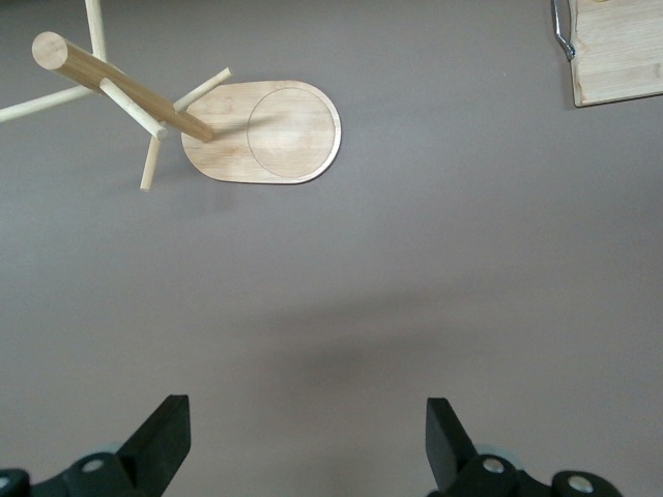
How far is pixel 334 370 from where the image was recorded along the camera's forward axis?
1.904ft

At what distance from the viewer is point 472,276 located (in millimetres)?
556

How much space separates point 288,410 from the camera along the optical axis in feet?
1.94

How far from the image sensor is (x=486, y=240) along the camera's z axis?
1.803 ft

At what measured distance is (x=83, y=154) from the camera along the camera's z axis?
566mm

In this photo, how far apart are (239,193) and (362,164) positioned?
0.17 metres

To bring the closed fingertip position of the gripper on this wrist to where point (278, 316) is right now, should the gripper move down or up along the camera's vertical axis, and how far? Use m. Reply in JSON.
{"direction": "down", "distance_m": 0.029}

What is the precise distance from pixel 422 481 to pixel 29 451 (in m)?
0.60

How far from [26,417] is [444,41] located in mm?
820

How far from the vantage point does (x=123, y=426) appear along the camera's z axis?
1.989 ft

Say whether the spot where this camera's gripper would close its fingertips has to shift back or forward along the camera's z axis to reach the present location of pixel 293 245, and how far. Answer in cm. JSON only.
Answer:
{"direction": "forward", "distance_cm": 40.0}

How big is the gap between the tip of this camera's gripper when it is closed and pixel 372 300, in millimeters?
408

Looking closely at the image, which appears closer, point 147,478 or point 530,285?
point 147,478

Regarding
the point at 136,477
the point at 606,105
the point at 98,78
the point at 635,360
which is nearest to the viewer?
the point at 136,477

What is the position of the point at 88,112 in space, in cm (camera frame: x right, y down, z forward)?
(-34.6, -19.8, 55.9)

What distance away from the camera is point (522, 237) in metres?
0.55

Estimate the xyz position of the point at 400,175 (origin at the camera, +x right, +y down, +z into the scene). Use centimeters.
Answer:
(8.9, -10.5, 54.6)

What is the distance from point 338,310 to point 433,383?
0.570ft

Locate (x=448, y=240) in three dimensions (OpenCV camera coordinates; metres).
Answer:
(0.156, -0.017, 0.552)

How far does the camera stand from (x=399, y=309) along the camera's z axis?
566mm

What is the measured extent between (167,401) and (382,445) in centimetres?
52.1

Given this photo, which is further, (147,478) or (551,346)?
(551,346)

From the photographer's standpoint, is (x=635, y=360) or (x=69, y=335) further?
(x=69, y=335)

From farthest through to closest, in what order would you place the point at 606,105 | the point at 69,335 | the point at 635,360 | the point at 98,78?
the point at 69,335
the point at 635,360
the point at 606,105
the point at 98,78

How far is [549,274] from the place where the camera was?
55.1 cm

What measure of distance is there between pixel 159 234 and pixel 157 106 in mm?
227

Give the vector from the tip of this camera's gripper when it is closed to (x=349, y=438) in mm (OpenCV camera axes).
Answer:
(32, 212, 426)
